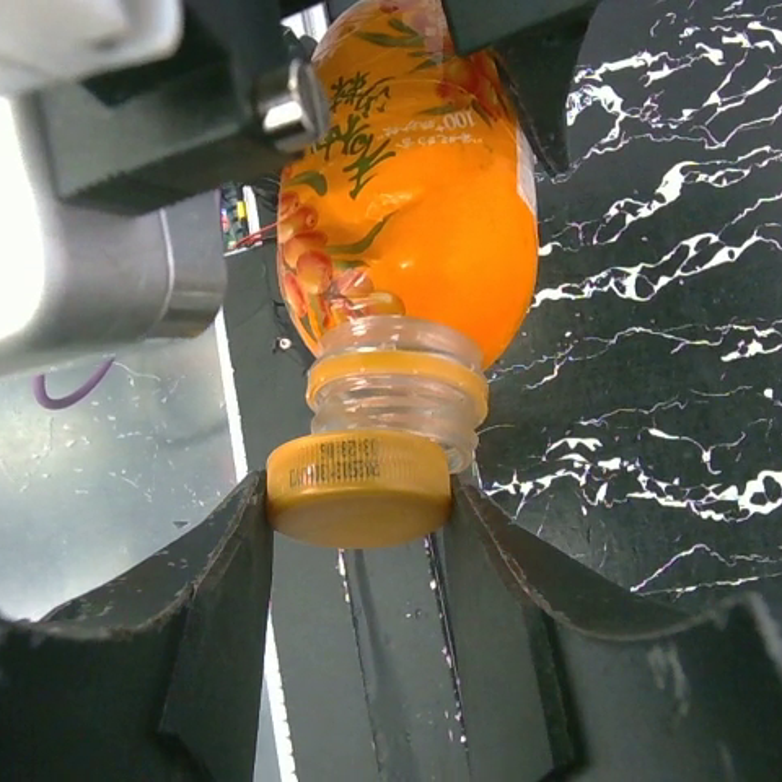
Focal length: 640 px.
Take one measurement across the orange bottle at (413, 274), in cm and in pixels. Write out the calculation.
Real size ~ 6.0 cm
Edges: (279, 269), (534, 279)
Size in the image = sqrt((534 - 279)**2 + (279 - 269)**2) = 255 px
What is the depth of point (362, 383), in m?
0.131
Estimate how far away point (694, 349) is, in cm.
42.7
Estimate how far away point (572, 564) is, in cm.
8.9
